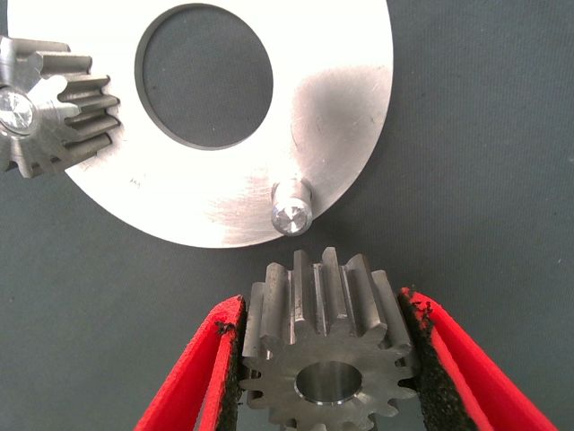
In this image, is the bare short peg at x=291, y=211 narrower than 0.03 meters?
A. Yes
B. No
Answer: A.
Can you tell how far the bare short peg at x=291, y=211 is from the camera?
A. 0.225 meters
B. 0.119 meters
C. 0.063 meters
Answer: B.
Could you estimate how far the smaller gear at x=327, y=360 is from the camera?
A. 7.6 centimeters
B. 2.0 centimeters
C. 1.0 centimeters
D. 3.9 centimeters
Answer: A.
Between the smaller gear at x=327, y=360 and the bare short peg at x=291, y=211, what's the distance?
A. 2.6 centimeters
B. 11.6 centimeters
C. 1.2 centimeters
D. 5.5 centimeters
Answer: D.
